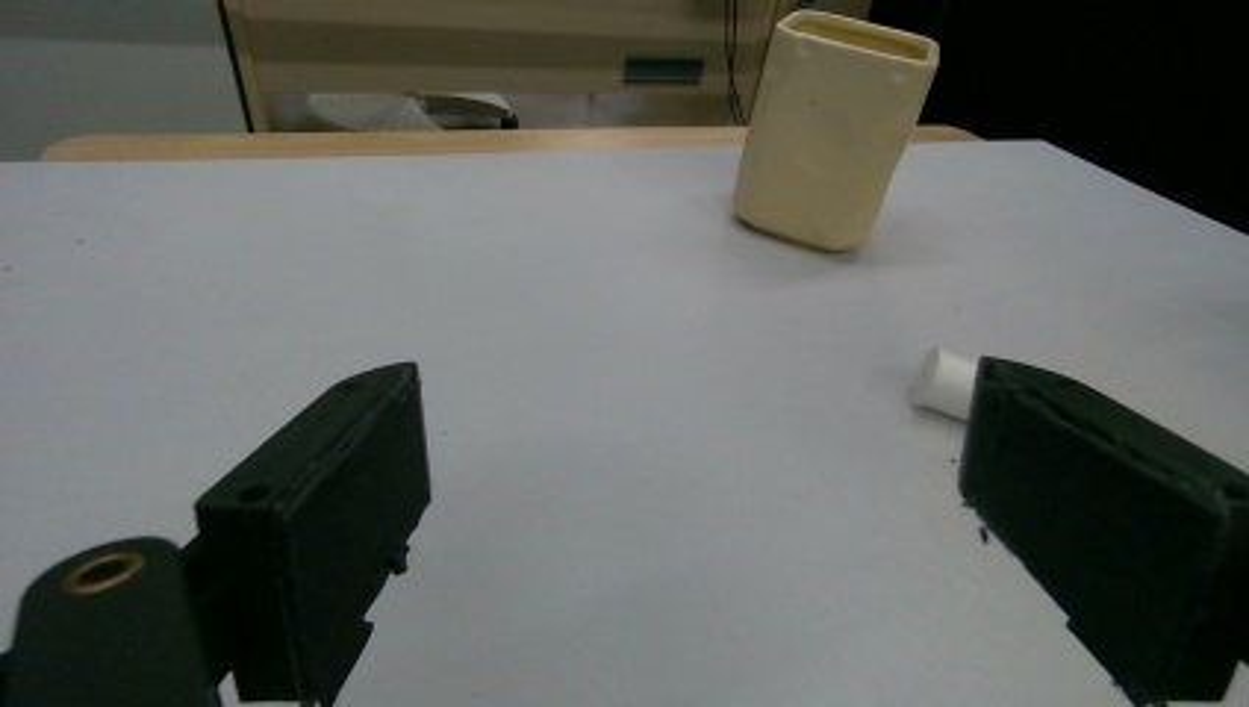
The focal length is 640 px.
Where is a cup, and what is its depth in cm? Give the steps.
Position in the image: (846, 66)
Edges: (755, 112), (903, 151)
Apparent size = √((903 - 755)² + (151 - 112)²) = 153 px
Real size ≈ 7.9 cm
Depth = focal length · real size / apparent size = 640 · 7.9 / 153 = 33.0 cm
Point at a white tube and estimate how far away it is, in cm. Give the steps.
Position in the image: (944, 387)
Edges: (937, 409), (954, 355)
Apparent size = √((954 - 937)² + (409 - 355)²) = 57 px
Real size ≈ 2.3 cm
Depth = focal length · real size / apparent size = 640 · 2.3 / 57 = 25.8 cm
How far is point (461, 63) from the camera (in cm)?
135.8
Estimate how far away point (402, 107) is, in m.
1.730
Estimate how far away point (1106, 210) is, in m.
0.492
